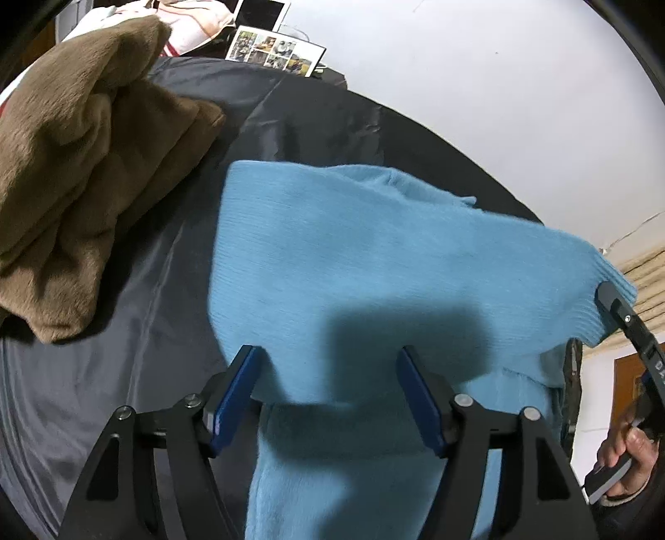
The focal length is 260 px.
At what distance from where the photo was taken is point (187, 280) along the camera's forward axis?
157mm

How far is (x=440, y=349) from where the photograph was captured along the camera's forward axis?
0.405 ft

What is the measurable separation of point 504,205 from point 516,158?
55.7 cm

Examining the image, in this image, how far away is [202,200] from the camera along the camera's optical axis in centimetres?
17.8

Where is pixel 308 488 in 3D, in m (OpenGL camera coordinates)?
(-0.012, -0.140, -0.134)

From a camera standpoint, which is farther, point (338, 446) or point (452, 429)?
point (338, 446)

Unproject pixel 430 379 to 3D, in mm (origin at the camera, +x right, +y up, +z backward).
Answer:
(38, -36, -85)

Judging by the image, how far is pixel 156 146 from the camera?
0.141 metres

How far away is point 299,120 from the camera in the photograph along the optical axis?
243 millimetres

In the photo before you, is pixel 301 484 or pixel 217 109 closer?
pixel 301 484

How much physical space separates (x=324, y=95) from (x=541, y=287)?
329 mm

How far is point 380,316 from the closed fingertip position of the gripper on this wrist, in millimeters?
33

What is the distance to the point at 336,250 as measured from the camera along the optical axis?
127 mm

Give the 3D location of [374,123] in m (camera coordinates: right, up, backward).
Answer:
(0.063, 0.211, -0.290)

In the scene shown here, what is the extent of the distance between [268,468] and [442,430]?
0.128 metres

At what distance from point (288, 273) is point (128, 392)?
0.444ft

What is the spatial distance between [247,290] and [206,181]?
12.3 cm

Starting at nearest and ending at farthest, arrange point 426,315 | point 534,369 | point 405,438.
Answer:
point 426,315 → point 405,438 → point 534,369

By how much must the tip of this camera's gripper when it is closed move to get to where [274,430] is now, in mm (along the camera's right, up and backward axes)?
(-33, -61, -14)

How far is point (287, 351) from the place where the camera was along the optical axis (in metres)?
0.122

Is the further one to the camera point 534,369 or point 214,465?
point 534,369

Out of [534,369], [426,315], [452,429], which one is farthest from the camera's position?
[534,369]

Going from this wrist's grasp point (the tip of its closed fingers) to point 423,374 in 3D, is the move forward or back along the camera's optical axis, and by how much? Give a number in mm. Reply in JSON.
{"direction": "back", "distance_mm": 42}

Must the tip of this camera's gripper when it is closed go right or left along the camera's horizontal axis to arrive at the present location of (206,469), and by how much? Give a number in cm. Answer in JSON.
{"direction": "left", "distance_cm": 3.0}

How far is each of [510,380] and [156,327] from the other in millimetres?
358

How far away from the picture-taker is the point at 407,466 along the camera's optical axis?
16.1 cm

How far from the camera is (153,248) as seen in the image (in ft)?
0.507
